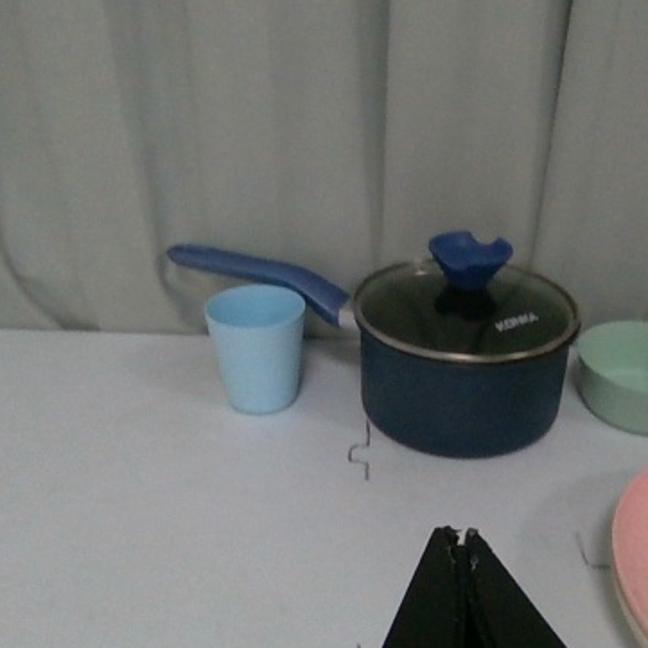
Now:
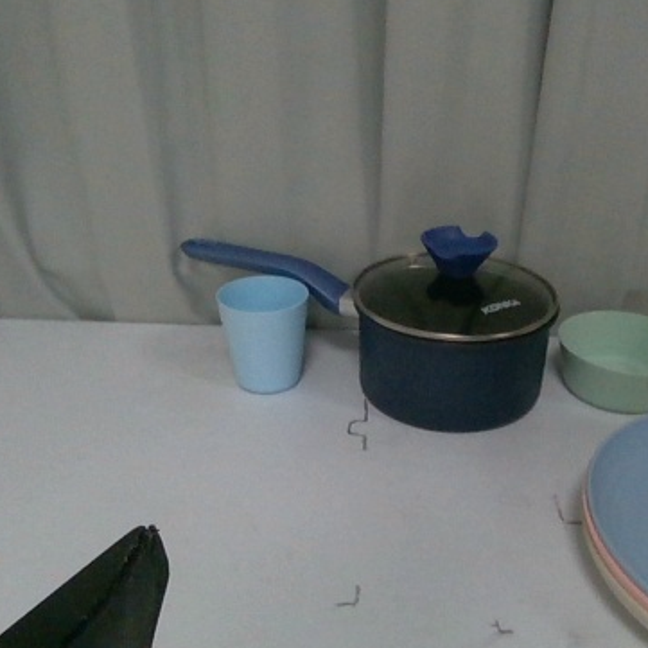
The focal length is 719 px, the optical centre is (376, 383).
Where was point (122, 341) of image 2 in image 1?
[106, 355]
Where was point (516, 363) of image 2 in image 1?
[532, 385]
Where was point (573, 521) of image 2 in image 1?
[598, 565]
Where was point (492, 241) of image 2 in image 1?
[506, 249]
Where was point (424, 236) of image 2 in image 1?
[432, 243]
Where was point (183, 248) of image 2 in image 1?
[170, 255]
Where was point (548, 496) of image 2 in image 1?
[569, 534]
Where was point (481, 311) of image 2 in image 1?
[495, 327]
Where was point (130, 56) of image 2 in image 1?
[106, 45]
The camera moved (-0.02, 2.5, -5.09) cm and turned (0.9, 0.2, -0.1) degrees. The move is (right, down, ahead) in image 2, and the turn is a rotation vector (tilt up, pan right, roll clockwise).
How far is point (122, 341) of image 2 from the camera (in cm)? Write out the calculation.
Match in image 1: (106, 355)
Lens distortion: small
Without the rotation = (106, 355) rotated by (-0.9, -0.2, 0.1) degrees = (103, 366)
Disparity in y = 366 − 341 = 25 px
Pixels from centre = 366 − 383 = -17 px
Depth = (focal length × move down − pixels from centre × move ahead) / disparity = (719 × 2.5 − (-17) × (-5.09)) / 25 = (1797.5 − 86.53) / 25 = 1710.97 / 25 = 68.4 cm
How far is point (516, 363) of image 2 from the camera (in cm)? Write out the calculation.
Match in image 1: (532, 385)
Lens distortion: small
Without the rotation = (532, 385) rotated by (-0.9, -0.2, 0.1) degrees = (529, 397)
Disparity in y = 397 − 363 = 34 px
Pixels from centre = 397 − 383 = 14 px
Depth = (focal length × move down − pixels from centre × move ahead) / disparity = (719 × 2.5 − 14 × (-5.09)) / 34 = (1797.5 − (-71.26)) / 34 = 1868.76 / 34 = 55.0 cm
